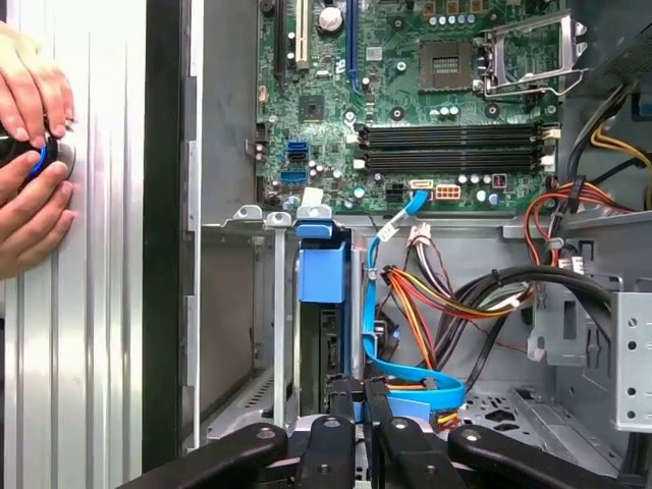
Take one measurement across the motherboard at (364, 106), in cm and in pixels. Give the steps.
Actual size ≈ 24.6 cm
Edges: (257, 106), (559, 106)
Size in pixels = 559 - 257 = 302 px
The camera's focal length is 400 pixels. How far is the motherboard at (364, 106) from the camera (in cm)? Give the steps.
Depth = focal length · actual size / size in pixels = 400 · 24.6 / 302 = 32.6 cm
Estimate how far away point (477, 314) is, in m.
0.266
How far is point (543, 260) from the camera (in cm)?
30.4
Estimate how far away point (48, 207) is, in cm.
37.6
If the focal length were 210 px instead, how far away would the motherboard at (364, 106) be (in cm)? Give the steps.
Depth = focal length · actual size / size in pixels = 210 · 24.6 / 302 = 17.1 cm
